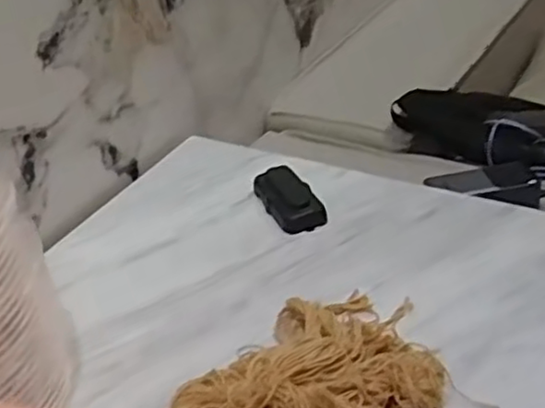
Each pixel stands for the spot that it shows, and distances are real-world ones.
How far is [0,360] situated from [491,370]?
38.1 cm

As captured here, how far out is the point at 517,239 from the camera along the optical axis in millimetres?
671

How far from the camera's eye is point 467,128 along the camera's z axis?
1.01 m

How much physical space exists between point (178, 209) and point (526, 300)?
0.38m

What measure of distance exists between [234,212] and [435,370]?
0.32 metres

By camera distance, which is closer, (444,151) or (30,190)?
(30,190)

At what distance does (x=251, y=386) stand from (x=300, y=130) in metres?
0.65

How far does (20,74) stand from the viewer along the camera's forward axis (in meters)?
0.71

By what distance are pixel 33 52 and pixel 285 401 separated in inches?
17.79

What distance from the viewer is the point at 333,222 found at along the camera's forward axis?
738mm

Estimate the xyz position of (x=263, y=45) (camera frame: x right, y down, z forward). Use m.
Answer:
(-0.014, -0.248, 1.090)

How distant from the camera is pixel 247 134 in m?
1.09

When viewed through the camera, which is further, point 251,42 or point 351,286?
point 251,42

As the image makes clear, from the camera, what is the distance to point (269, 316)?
0.64 m

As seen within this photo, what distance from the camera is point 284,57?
3.747 ft

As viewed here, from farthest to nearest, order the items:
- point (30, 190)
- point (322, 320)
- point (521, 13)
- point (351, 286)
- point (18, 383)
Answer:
point (521, 13), point (30, 190), point (351, 286), point (322, 320), point (18, 383)

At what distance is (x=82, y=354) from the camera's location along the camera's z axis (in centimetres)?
63.3

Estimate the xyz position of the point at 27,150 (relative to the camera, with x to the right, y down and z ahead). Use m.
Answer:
(-0.254, -0.055, 0.729)

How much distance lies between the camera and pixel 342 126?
1.04 m

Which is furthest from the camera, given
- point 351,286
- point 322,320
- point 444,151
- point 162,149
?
point 444,151

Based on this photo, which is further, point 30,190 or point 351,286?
point 30,190

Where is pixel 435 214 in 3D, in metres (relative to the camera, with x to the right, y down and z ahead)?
(0.172, 0.011, 0.732)
